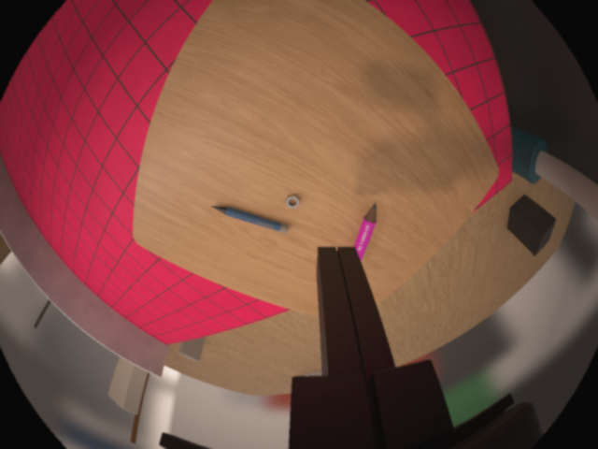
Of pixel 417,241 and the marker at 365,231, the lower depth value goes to the marker at 365,231.
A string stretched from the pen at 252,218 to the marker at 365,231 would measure 0.124 m.
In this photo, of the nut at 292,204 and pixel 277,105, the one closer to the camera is pixel 277,105.
